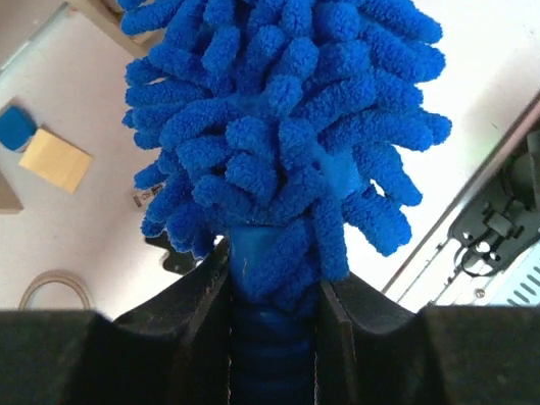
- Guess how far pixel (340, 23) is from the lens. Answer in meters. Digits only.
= 0.091
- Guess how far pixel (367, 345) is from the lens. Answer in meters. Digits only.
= 0.054
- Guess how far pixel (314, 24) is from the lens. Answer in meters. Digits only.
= 0.095
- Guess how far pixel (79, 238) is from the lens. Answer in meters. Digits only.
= 0.487
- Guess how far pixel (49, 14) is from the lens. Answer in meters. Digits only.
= 0.494
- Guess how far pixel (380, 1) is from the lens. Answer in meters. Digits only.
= 0.097
